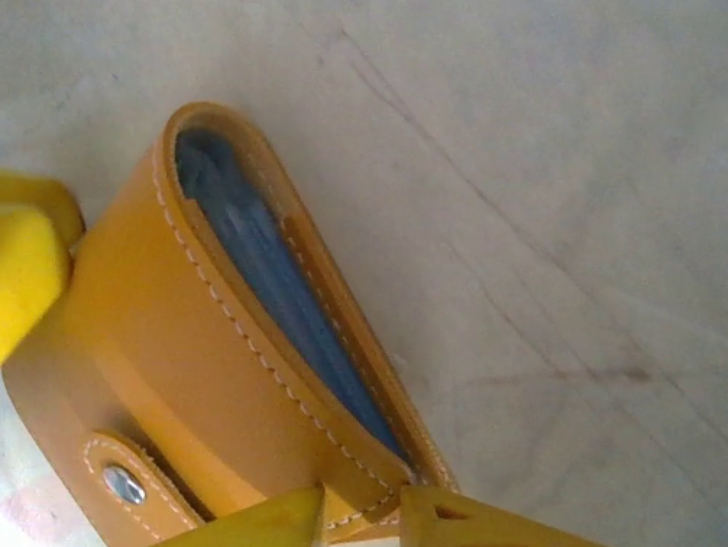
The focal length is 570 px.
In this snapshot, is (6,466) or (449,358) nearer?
(449,358)

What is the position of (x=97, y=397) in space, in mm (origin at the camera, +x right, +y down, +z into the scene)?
(-51, 24, 106)

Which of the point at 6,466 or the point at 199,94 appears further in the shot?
the point at 6,466

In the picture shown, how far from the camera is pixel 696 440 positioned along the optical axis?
0.066 m

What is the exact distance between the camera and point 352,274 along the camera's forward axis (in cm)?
9.1

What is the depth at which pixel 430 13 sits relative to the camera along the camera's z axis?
69 millimetres

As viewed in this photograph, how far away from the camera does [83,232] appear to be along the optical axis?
13.8 centimetres

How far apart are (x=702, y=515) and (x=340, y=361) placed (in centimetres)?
5.1

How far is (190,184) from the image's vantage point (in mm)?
88

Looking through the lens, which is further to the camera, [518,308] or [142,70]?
[142,70]

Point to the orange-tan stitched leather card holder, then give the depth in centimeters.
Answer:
(172, 343), 8.7 centimeters

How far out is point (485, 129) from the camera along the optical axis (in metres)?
0.070

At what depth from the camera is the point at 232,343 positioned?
81mm

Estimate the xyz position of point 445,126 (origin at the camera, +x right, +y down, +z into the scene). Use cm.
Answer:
(1.0, -1.8, 7.3)

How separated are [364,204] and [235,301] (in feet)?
0.077

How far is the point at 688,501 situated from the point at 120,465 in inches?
3.81

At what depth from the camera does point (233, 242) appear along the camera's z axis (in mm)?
86
